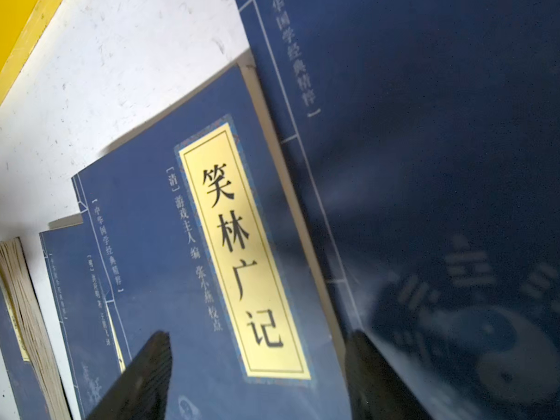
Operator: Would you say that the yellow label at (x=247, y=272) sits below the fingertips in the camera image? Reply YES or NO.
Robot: NO
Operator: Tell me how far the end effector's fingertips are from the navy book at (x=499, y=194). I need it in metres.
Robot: 0.076 meters
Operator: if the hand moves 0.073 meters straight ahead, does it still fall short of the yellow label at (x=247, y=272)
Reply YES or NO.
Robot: NO
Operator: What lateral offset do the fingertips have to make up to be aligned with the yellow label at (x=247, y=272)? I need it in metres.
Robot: left by 0.003 meters
